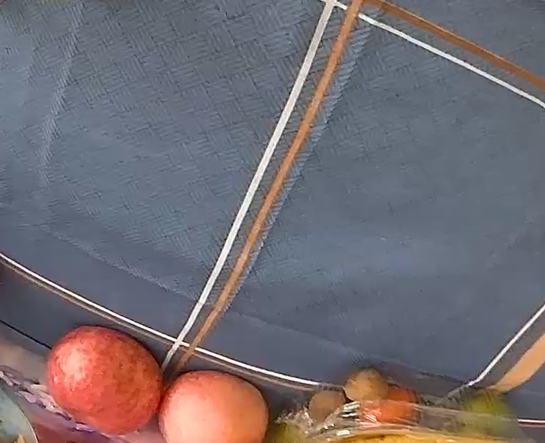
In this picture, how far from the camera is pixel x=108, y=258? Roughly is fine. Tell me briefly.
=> The depth of pixel x=108, y=258 is 0.25 m.
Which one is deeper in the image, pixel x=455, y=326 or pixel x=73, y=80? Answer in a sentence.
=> From the camera's viewpoint, the farther of pixel x=73, y=80 and pixel x=455, y=326 is pixel x=455, y=326.
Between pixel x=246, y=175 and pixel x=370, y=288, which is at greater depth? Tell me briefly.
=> For pixel x=246, y=175 versus pixel x=370, y=288, the deeper object is pixel x=370, y=288.
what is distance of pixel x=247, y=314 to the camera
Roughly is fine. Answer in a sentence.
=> In this image, the depth of pixel x=247, y=314 is roughly 0.26 m.
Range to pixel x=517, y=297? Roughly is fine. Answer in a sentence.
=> The distance between the camera and pixel x=517, y=297 comes out to 0.24 m.
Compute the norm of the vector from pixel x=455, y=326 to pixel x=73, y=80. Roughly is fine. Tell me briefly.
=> The 3D distance between pixel x=455, y=326 and pixel x=73, y=80 comes to 0.25 m.
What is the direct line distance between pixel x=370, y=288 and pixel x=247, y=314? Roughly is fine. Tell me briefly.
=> Pixel x=370, y=288 and pixel x=247, y=314 are 0.07 m apart.
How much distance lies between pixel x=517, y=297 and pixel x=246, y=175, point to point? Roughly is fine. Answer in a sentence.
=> The vector from pixel x=517, y=297 to pixel x=246, y=175 has a length of 0.18 m.
